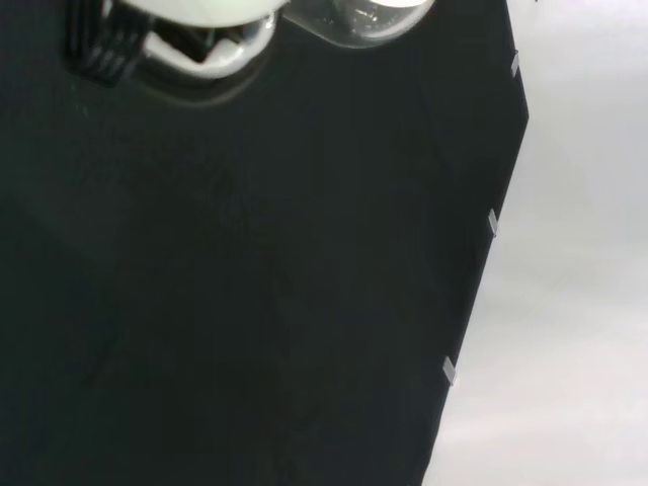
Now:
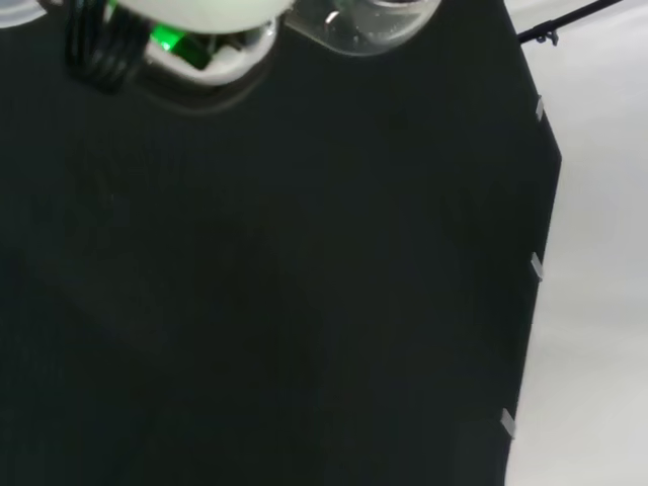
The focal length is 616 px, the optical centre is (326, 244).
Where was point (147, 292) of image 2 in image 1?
[116, 214]
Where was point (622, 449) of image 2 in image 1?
[552, 401]
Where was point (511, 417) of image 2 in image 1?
[452, 364]
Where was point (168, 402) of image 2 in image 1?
[130, 328]
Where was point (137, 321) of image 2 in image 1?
[103, 243]
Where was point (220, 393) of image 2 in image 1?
[182, 323]
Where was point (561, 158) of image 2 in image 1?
[528, 116]
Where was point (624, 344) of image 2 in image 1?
[566, 304]
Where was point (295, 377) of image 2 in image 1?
[257, 312]
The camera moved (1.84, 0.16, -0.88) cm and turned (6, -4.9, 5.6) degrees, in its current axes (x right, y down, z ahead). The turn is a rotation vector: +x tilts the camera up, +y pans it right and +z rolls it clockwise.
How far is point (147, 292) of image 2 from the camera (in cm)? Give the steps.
Match in image 1: (116, 214)
Lens distortion: small
With the camera's turn undone = (116, 214) rotated by (-6, 4.9, -5.6) degrees = (174, 296)
Shift in x = 174 − 147 = 27 px
Pixels from centre = 174 − 326 = -152 px
Depth = (focal length × move right − pixels from centre × move ahead) ÷ shift = (616 × 1.84 − (-152) × (-0.88)) ÷ 27 = (1133.44 − 133.76) ÷ 27 = 999.68 ÷ 27 = 37.0 cm
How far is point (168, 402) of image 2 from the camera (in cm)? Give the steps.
Match in image 1: (130, 328)
Lens distortion: small
With the camera's turn undone = (130, 328) rotated by (-6, 4.9, -5.6) degrees = (195, 408)
Shift in x = 195 − 168 = 27 px
Pixels from centre = 195 − 326 = -131 px
Depth = (focal length × move right − pixels from centre × move ahead) ÷ shift = (616 × 1.84 − (-131) × (-0.88)) ÷ 27 = (1133.44 − 115.28) ÷ 27 = 1018.16 ÷ 27 = 37.7 cm
